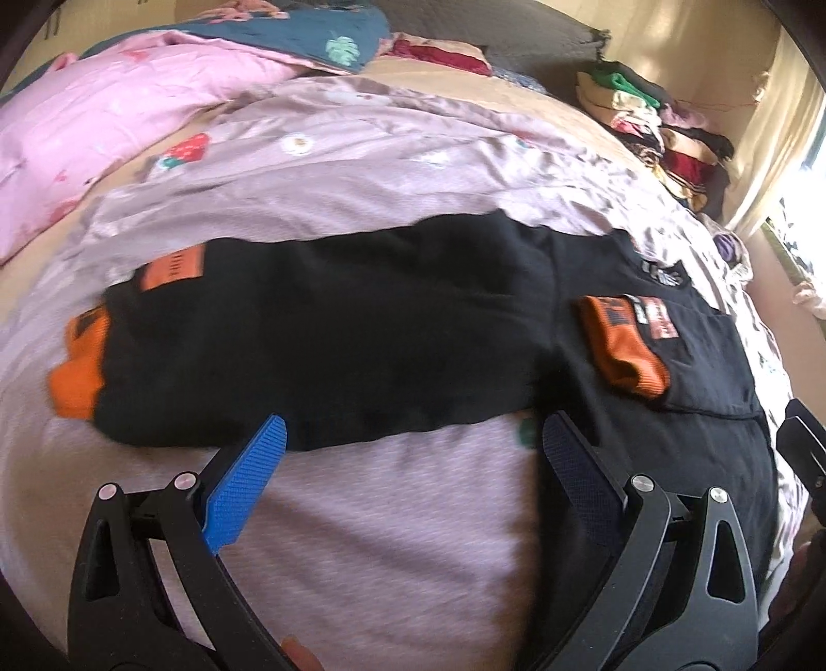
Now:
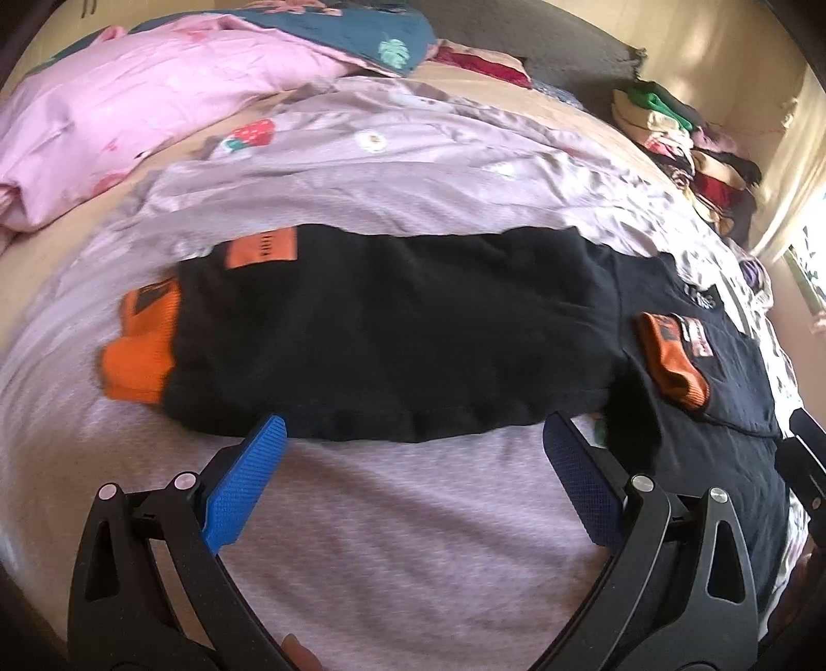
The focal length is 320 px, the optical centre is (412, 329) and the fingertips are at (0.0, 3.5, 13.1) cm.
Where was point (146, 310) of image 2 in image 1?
[83, 335]
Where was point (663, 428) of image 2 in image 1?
[606, 425]
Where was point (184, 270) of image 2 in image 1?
[111, 295]
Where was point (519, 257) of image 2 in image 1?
[430, 248]
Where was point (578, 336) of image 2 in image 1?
[495, 329]
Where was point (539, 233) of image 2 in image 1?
[455, 220]
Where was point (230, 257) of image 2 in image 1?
[146, 279]
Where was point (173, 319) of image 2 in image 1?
[102, 342]
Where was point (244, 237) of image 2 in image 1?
[160, 258]
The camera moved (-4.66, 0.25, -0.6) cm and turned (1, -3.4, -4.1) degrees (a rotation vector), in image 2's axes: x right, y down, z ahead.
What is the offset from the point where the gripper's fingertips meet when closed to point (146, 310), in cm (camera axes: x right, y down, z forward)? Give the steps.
Same point in image 1: (83, 335)
Lens distortion: too large to triangulate
Estimated depth: about 13.7 cm
Right of the camera: about -15.4 cm
Down from the camera: about -1.1 cm
From the fingertips = (right, down, depth) - fingertips = (-15.4, -1.1, 13.7) - (0.0, 3.5, 13.1) = (-15.4, -4.6, 0.6) cm
Would the fingertips close on that exact spot? no
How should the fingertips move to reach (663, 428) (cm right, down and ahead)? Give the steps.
Same point in image 1: (606, 425)
Lens distortion: too large to triangulate
Estimated depth: about 14.4 cm
Right of the camera: about 15.4 cm
Down from the camera: about 6.1 cm
From the fingertips = (right, down, depth) - fingertips = (15.4, 6.1, 14.4) - (0.0, 3.5, 13.1) = (15.4, 2.6, 1.3) cm
Would the fingertips close on that exact spot? no
